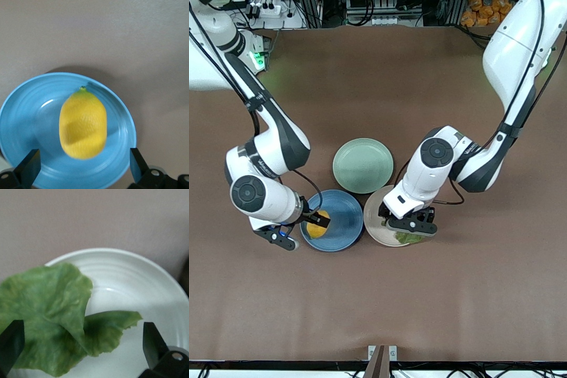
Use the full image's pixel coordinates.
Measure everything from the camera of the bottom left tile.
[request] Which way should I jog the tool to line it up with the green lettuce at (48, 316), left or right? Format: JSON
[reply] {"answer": "left"}
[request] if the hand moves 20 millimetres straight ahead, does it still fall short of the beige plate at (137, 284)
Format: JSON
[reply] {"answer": true}
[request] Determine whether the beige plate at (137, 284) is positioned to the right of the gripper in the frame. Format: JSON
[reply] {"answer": true}
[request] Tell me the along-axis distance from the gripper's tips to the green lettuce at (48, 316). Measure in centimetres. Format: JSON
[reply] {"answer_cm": 2.5}
